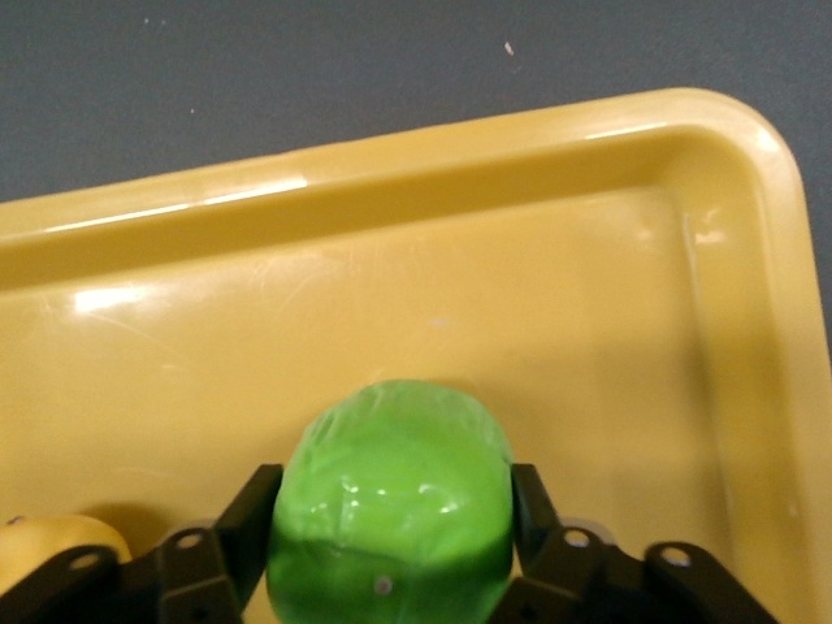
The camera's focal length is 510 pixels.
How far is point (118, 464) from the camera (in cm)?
17.9
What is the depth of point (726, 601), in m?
0.090
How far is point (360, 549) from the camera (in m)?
0.118
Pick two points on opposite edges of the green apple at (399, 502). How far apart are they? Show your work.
Actual span ≈ 6.2 cm
Edge pixels: (276, 502), (512, 502)
Span in the image = 512 - 276 = 236 px
